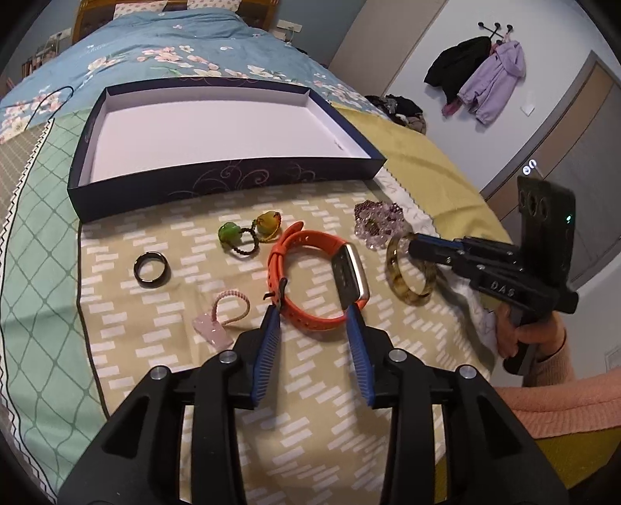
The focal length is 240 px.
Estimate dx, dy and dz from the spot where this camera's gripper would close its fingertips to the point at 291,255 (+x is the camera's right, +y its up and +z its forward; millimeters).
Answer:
(-15, 31, 36)

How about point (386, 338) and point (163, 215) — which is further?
point (163, 215)

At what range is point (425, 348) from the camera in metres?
0.161

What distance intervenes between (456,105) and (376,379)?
186.6cm

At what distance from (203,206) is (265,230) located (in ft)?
0.162

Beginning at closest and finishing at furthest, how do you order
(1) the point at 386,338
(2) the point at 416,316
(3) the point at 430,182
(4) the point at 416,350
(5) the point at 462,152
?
(1) the point at 386,338 < (4) the point at 416,350 < (2) the point at 416,316 < (3) the point at 430,182 < (5) the point at 462,152

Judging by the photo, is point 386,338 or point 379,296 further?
point 379,296

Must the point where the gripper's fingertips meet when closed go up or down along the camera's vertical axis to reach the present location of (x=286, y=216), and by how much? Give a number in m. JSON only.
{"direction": "up", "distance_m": 0.061}

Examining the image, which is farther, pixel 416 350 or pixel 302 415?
pixel 416 350

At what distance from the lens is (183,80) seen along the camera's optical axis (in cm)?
20.4

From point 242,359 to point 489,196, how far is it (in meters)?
1.750

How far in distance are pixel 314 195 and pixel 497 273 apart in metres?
0.171

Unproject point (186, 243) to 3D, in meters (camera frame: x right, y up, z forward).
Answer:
(-0.081, 0.004, 0.136)

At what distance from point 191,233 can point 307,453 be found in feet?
0.493

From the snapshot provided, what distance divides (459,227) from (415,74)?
1.887 m

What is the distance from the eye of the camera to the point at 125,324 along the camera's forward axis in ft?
0.305

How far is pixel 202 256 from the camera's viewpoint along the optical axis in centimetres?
13.7

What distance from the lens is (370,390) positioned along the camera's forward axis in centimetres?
6.7

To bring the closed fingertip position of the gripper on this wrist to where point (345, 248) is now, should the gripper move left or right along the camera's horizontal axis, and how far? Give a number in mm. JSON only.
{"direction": "right", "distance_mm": 22}

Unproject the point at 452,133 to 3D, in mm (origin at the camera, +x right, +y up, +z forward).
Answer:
(1004, 845, 1357)

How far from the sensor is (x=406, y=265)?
0.212m

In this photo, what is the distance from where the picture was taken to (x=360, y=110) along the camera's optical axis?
2.401ft

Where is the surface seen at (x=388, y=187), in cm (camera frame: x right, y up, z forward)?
(9.4, 7.9, 28.2)

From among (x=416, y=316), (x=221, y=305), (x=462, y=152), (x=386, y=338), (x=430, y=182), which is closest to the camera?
(x=386, y=338)

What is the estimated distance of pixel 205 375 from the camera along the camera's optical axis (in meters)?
0.066

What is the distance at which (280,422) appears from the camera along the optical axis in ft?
0.331

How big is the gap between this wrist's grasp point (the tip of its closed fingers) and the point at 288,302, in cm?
1.5
